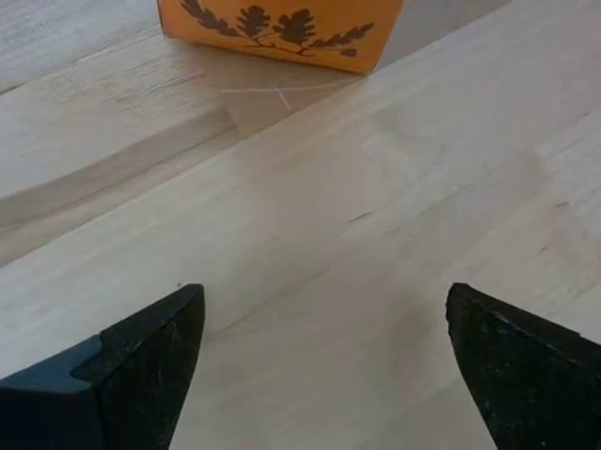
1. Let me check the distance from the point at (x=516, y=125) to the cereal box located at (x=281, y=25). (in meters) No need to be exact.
About 0.09 m
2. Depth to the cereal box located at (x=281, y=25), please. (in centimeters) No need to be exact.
About 12 cm
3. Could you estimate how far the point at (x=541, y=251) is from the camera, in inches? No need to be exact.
About 5 in
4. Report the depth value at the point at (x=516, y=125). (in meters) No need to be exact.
About 0.14 m
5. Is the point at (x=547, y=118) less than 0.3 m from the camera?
Yes
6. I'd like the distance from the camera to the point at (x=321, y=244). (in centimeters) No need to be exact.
About 13 cm
